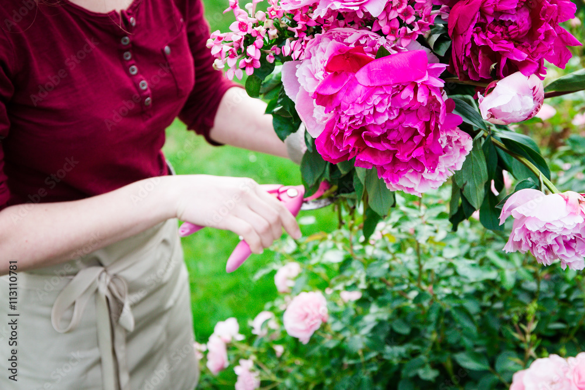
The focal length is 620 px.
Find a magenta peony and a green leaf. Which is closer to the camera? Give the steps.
Magenta peony: at (391, 118), depth ≈ 56.2 cm
Green leaf: at (473, 175), depth ≈ 65.7 cm
Depths: 56.2 < 65.7
Answer: magenta peony
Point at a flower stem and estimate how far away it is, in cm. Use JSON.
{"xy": [527, 165], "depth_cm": 64.0}
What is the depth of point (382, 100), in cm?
55.5
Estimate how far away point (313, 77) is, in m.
0.589
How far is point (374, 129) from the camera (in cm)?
56.5
